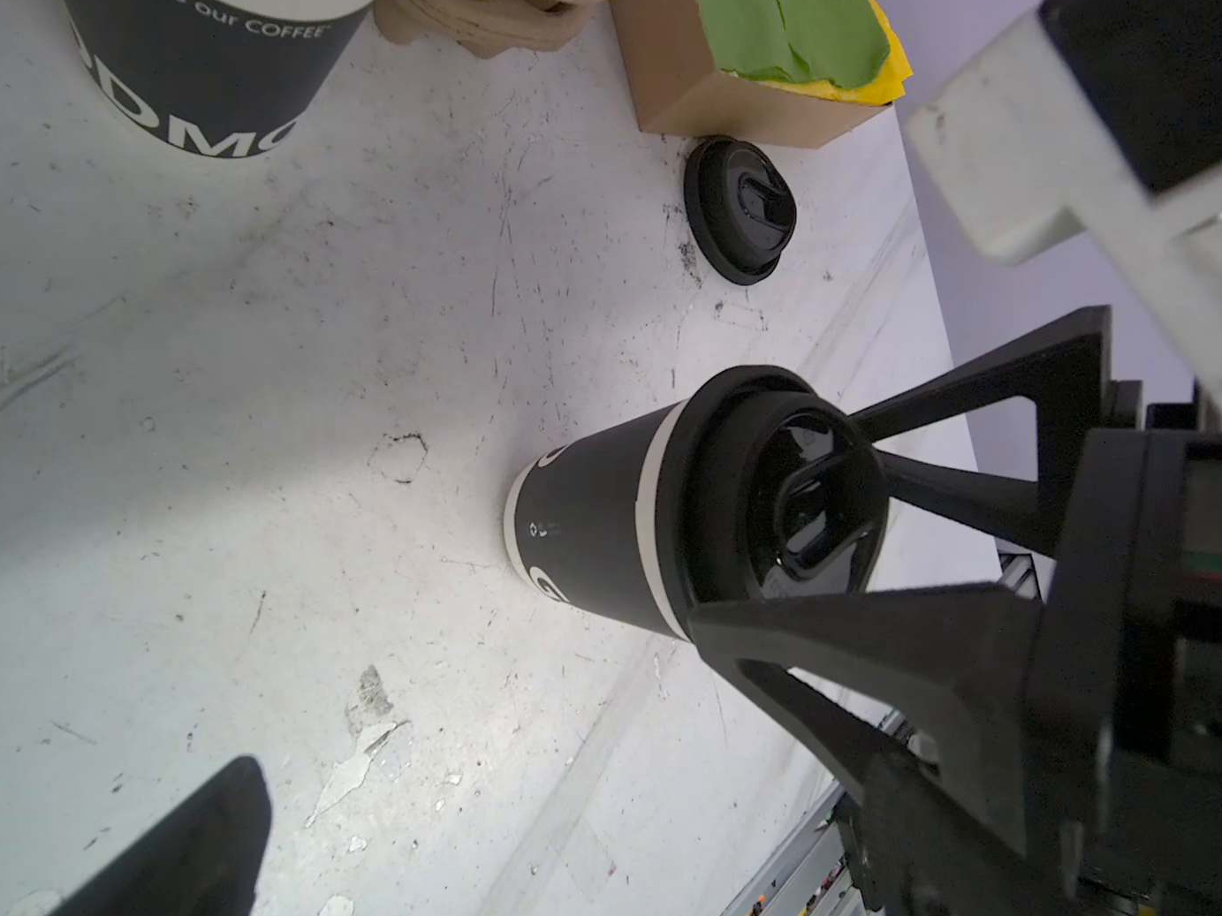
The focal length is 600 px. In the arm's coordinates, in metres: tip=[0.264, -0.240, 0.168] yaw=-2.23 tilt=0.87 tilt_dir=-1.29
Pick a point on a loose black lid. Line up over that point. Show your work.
Loose black lid: pixel (740, 210)
Spot straight below the gripper: (322, 681)
Gap right in the picture ≈ 0.215 m
Gap up in the picture ≈ 0.240 m
Picture right, in the arm's axes = (cos(yaw), sin(yaw)) = (cos(-2.23), sin(-2.23)) = (-0.612, -0.790)
Picture up, in the arm's axes = (-sin(yaw), cos(yaw)) = (0.790, -0.612)
Move = gap right × picture right + gap up × picture up = 0.215 × (-0.612, -0.790) + 0.240 × (0.790, -0.612) = (0.058, -0.317) m
New position = tip + move = (0.264, -0.240) + (0.058, -0.317) = (0.322, -0.557) m
Length of the move = √(0.058² + (-0.317)²) = 0.322 m
Lined up before the move (within 0.02 m)? 0.322 ≥ 0.02, so no
